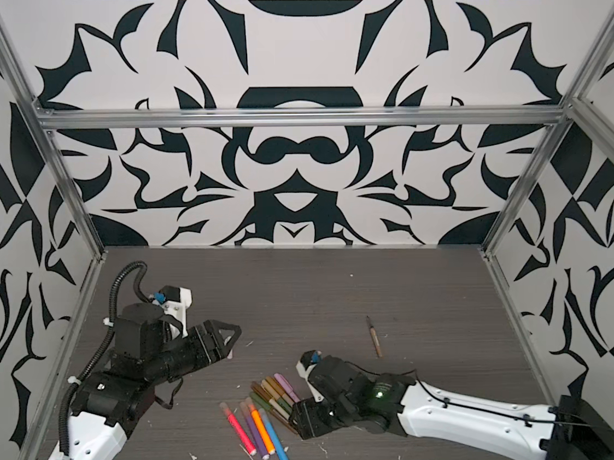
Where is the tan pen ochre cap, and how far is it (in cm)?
(374, 335), 103.0 cm
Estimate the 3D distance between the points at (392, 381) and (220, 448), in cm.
43.6
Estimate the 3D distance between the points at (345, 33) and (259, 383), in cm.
75.8
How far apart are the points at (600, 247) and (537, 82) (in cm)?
38.6
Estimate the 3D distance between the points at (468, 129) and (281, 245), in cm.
57.7
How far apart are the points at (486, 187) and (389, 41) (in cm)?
49.7
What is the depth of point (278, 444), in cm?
85.7
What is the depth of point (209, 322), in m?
0.663
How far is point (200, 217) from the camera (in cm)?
120.0
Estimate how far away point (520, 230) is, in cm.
114.3
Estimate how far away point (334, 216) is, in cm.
118.9
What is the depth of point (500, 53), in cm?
86.0
